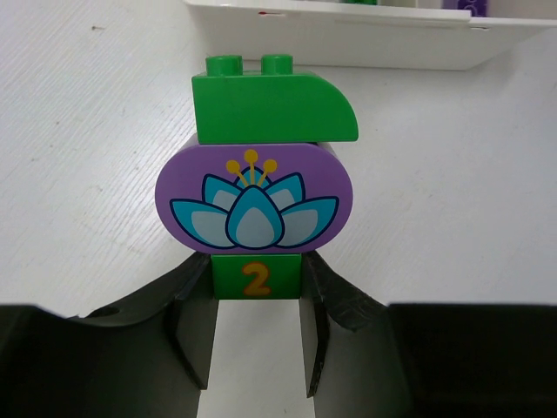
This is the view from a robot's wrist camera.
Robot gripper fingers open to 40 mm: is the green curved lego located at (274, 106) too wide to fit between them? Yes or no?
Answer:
no
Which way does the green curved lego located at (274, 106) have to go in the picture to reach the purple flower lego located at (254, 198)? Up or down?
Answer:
down
